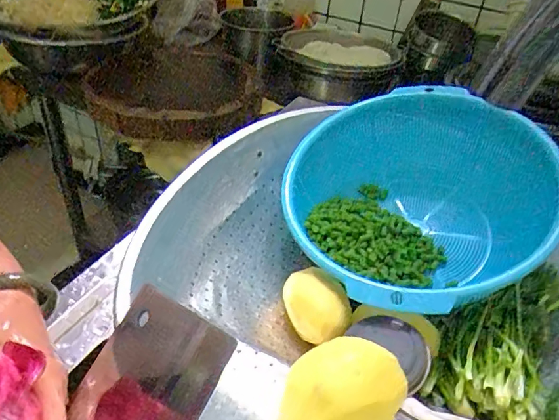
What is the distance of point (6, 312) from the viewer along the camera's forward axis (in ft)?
1.03

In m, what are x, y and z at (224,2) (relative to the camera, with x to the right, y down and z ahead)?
(-0.147, -0.558, 1.231)

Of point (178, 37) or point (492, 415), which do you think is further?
point (178, 37)

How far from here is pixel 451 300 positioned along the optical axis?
16.79 inches

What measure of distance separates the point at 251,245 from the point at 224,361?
0.19 meters

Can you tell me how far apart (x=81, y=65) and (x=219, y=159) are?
2.407 feet

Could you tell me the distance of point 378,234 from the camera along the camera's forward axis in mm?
593

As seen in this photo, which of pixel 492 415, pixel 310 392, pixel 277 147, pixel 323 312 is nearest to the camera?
pixel 310 392

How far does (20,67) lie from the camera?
1140mm

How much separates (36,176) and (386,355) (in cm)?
146.4

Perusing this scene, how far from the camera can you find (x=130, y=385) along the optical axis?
0.35 metres

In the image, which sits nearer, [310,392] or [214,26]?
[310,392]

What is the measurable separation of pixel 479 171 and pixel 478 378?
32.3cm

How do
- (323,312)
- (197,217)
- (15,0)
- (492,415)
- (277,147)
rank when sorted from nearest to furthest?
(492,415) → (323,312) → (197,217) → (277,147) → (15,0)

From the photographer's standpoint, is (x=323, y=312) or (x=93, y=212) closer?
(x=323, y=312)

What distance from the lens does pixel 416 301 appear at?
0.44 meters

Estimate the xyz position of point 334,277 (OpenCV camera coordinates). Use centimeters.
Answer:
(5.8, 7.2, 48.3)

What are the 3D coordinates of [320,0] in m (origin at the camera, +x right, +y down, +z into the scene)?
(0.118, -0.601, 1.315)

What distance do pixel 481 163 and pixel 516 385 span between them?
319 millimetres

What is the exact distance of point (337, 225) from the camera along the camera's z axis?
0.59 metres

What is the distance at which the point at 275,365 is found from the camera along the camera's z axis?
39.4 centimetres

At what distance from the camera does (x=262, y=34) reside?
1.07 metres

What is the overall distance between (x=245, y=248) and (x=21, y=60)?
2.970 ft
